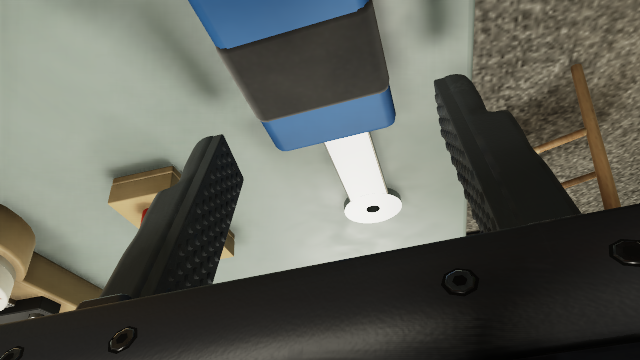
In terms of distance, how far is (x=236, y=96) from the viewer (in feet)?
0.563

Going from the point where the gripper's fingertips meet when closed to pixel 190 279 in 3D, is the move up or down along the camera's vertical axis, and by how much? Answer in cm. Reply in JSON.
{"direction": "down", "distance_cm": 4.0}

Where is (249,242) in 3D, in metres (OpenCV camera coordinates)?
(-0.041, 0.037, 0.268)

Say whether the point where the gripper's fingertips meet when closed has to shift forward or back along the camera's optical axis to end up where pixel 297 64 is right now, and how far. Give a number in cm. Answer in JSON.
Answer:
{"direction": "back", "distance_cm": 2.5}

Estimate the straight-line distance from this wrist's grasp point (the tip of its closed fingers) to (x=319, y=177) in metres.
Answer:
0.066

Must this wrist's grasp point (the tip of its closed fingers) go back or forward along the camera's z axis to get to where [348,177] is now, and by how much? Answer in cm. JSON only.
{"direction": "forward", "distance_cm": 5.9}

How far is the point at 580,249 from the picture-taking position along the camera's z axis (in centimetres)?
5.9

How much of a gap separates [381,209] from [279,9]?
0.144 m

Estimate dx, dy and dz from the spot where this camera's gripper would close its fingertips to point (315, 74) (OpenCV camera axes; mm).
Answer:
(-5, -15, -22)

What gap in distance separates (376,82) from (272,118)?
0.115ft

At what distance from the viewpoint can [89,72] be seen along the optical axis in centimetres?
15.7

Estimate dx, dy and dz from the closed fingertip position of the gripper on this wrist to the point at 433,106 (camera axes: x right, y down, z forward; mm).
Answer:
(42, -14, 29)

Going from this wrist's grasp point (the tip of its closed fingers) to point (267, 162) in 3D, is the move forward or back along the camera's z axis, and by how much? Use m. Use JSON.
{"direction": "forward", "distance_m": 0.051}

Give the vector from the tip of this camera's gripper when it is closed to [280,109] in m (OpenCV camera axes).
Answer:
(-0.016, -0.006, -0.011)

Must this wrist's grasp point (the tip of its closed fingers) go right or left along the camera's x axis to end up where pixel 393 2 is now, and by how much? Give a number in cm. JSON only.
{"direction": "right", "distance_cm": 1.9}

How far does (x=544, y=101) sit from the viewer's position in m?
1.344

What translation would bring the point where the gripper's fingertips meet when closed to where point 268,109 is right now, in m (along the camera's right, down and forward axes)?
(-0.020, -0.006, -0.011)

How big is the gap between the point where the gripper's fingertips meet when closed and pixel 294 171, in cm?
6.2

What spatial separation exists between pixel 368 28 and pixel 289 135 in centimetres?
4.8

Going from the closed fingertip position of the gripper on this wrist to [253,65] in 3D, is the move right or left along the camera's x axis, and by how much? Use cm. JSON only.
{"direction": "left", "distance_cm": 2.3}
